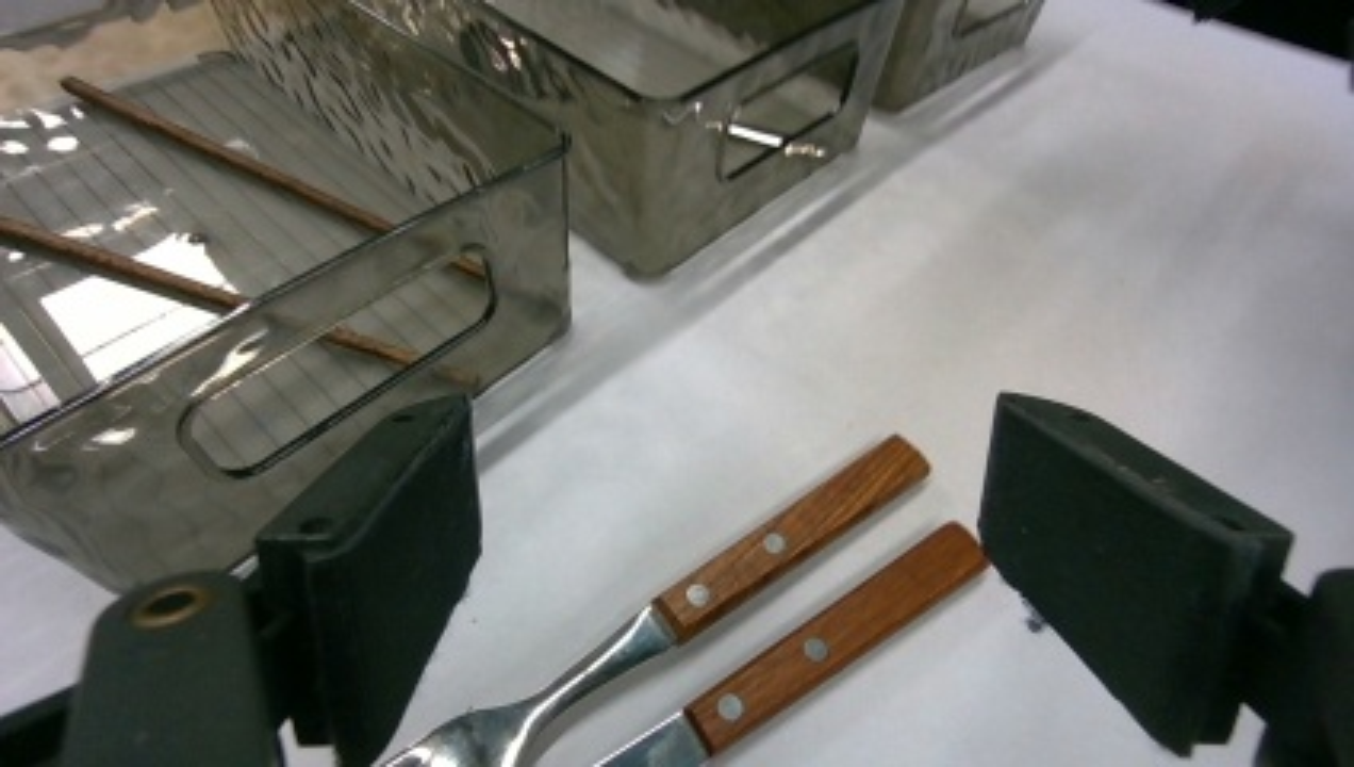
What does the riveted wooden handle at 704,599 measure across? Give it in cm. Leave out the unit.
1.4
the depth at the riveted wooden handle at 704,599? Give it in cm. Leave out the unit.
17.9
